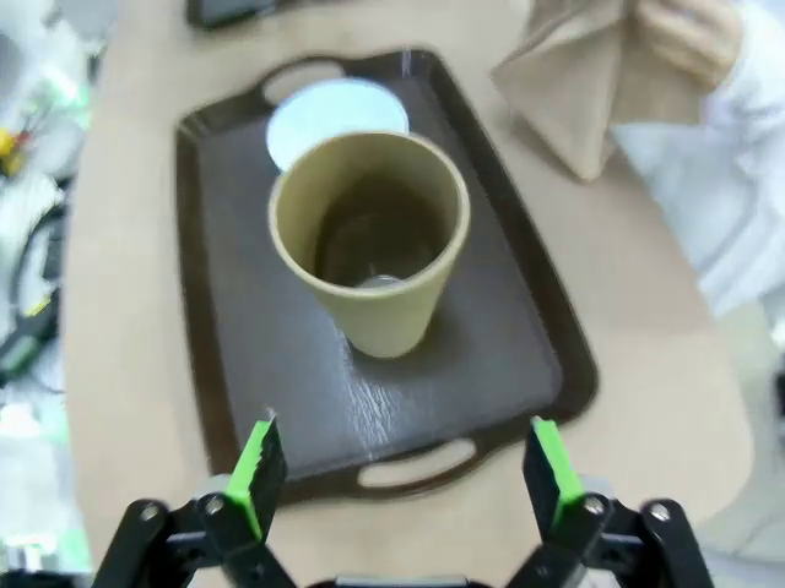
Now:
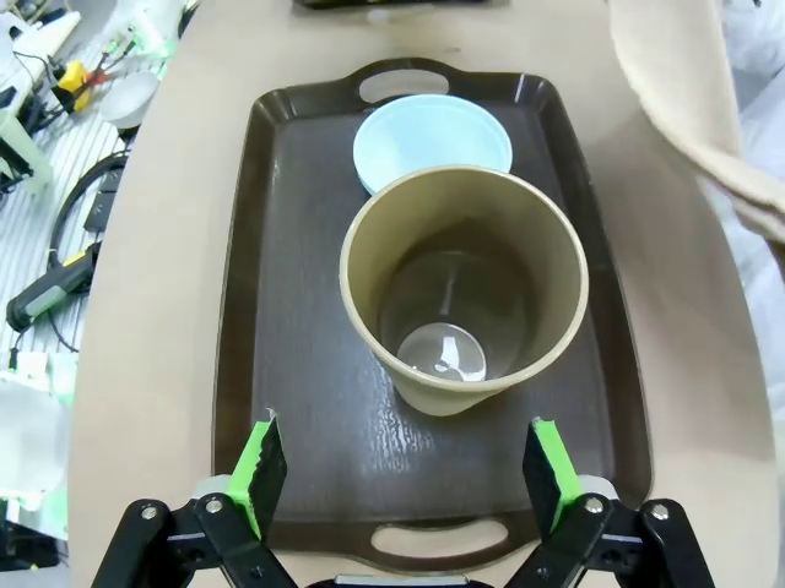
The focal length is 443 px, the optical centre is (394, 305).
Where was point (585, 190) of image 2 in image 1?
[481, 135]
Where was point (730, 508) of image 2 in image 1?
[689, 388]
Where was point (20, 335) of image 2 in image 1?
[3, 390]
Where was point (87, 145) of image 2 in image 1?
[29, 202]
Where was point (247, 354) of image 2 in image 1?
[213, 344]
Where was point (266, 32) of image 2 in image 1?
[173, 61]
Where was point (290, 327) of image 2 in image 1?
[245, 312]
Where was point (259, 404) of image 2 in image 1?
[233, 386]
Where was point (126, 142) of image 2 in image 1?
[66, 191]
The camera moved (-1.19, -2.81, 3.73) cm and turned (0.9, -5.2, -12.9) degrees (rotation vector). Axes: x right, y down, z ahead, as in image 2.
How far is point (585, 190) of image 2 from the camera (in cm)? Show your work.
Match in image 1: (481, 135)
Lens distortion: too large to triangulate
Depth by eye ≈ 32.3 cm
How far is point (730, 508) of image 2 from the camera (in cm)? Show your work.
Match in image 1: (689, 388)
Lens distortion: too large to triangulate
Depth by eye ≈ 24.7 cm
